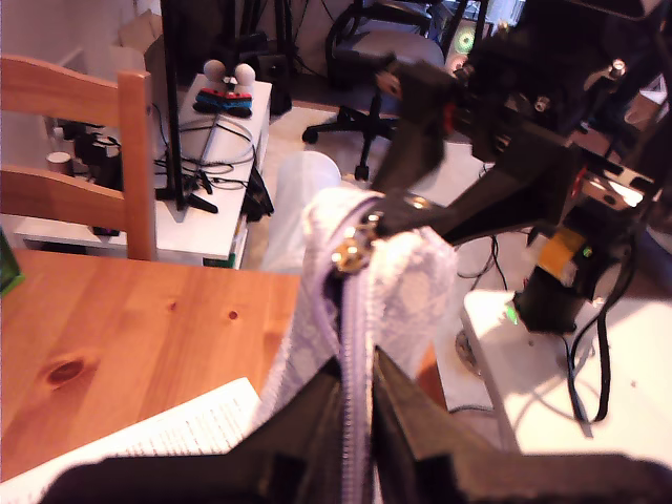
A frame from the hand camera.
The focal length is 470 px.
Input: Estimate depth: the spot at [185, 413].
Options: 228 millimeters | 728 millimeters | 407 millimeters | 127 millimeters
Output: 407 millimeters
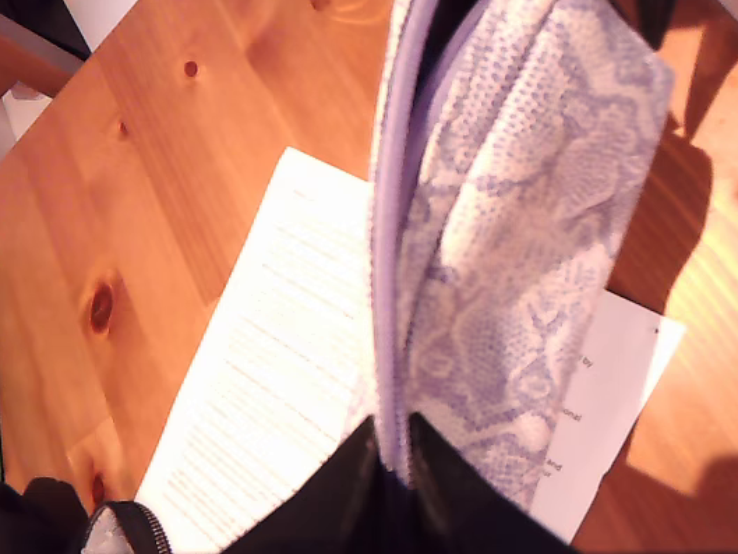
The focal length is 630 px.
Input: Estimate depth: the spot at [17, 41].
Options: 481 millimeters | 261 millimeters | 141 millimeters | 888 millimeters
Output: 481 millimeters
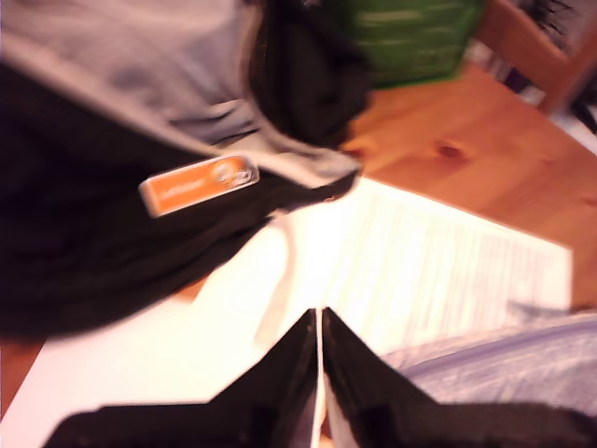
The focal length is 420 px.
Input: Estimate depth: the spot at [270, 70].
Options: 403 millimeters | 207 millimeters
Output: 403 millimeters
